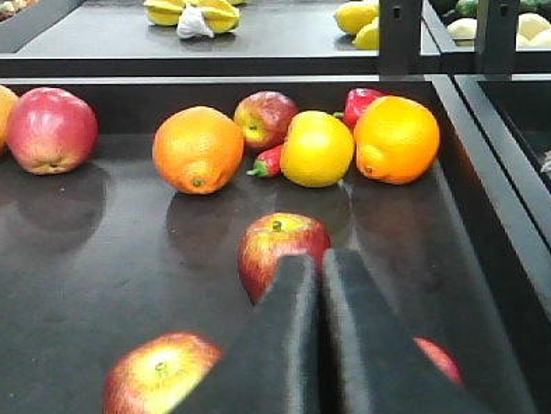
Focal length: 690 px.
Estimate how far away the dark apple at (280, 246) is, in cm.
52.3
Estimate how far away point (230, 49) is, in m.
1.231
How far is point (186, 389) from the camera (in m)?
0.371
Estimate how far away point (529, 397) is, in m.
0.459
